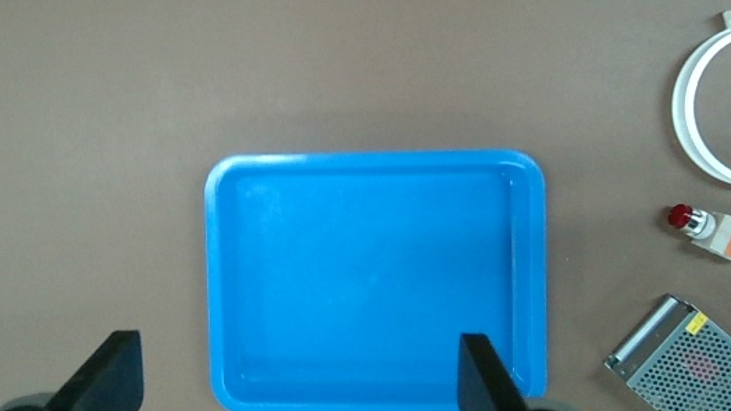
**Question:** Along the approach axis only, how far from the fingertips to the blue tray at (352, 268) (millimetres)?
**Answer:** 388 mm

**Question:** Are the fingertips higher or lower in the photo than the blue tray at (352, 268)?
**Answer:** Lower

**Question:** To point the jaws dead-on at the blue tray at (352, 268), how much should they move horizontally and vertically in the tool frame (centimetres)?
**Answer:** Right: 3 cm, down: 8 cm

